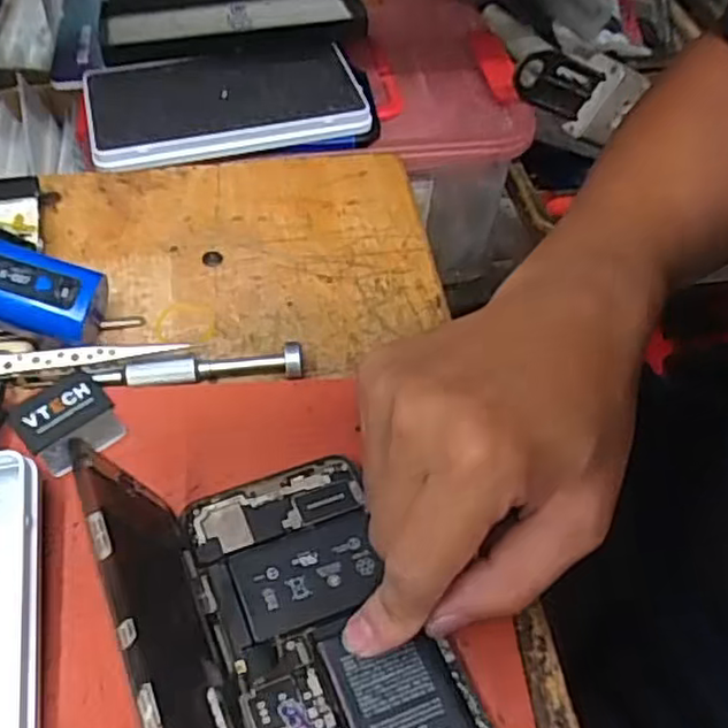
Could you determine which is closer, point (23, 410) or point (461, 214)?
point (23, 410)

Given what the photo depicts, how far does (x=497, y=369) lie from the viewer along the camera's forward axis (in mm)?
252

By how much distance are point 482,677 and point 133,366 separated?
19.7 centimetres

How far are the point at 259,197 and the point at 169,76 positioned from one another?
16.1 centimetres

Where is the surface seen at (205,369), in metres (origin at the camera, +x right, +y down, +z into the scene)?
(-0.074, 0.003, 0.351)

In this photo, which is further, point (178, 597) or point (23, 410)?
point (23, 410)

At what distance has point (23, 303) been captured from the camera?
0.326 m

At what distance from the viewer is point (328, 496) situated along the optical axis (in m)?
0.310

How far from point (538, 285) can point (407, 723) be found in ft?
0.529

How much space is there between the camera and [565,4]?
75.3 cm

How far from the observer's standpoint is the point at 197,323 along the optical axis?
1.237ft

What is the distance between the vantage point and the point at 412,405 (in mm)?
245

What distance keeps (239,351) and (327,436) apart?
6.7 cm

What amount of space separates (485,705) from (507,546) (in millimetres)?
59

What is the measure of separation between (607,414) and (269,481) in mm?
135

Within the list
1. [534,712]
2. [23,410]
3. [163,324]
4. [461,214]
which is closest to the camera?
[534,712]

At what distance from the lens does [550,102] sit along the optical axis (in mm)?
561

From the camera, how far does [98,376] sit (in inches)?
13.64

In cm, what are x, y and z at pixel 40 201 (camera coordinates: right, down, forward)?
(-18.3, -9.1, 42.6)

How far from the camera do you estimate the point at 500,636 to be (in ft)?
0.921

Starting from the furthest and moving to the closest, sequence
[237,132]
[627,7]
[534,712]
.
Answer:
[627,7] → [237,132] → [534,712]

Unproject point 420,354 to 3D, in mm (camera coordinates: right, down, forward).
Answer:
(19, -3, 268)

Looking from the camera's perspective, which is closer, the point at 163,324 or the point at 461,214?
the point at 163,324
